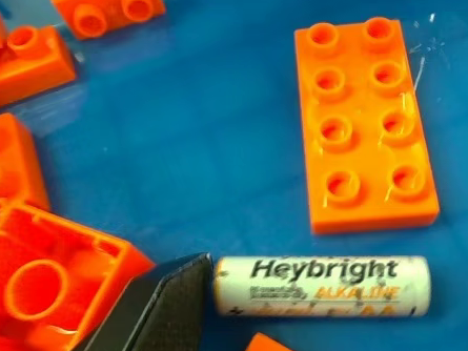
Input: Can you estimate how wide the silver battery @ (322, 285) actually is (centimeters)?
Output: Around 1.4 cm, I'd say.
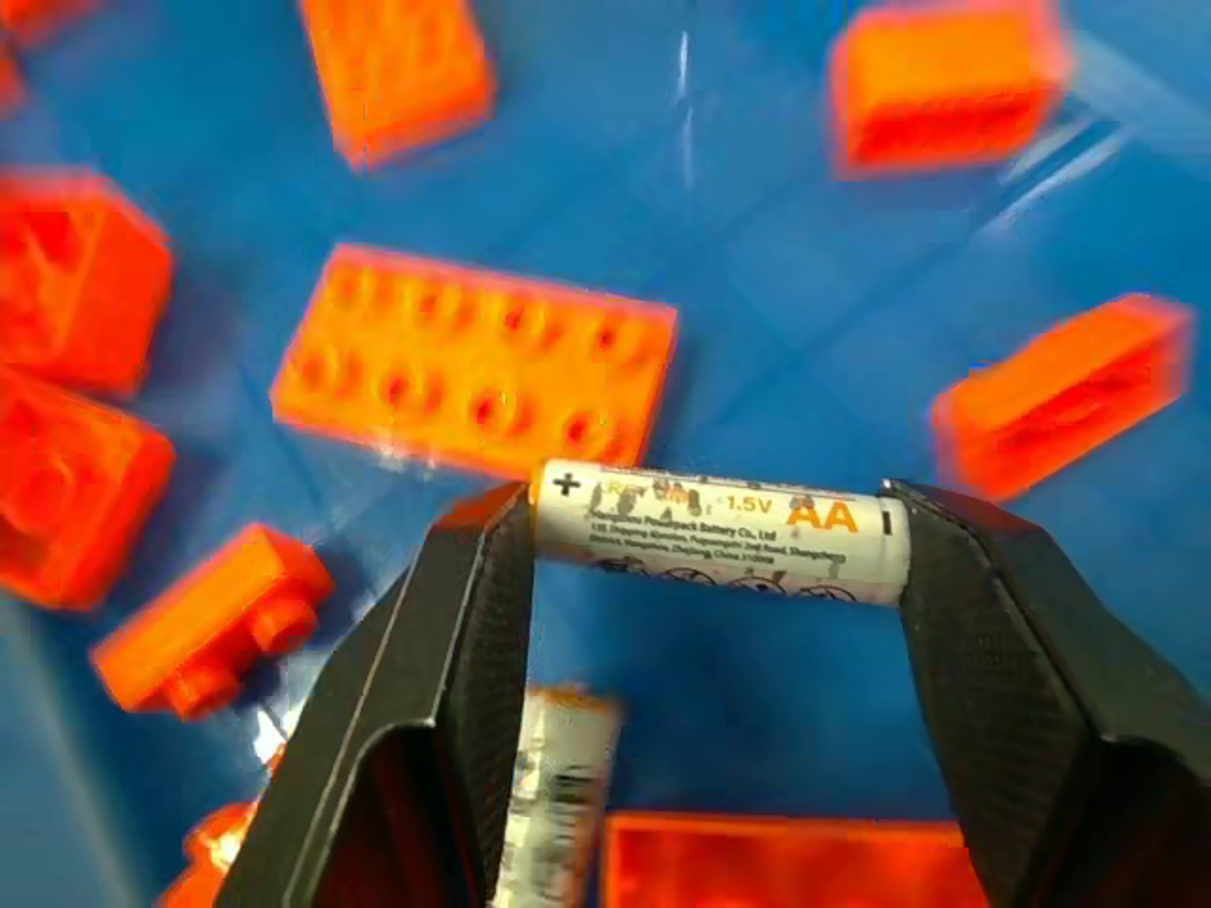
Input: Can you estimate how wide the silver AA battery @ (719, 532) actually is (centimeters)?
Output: Around 1.4 cm, I'd say.
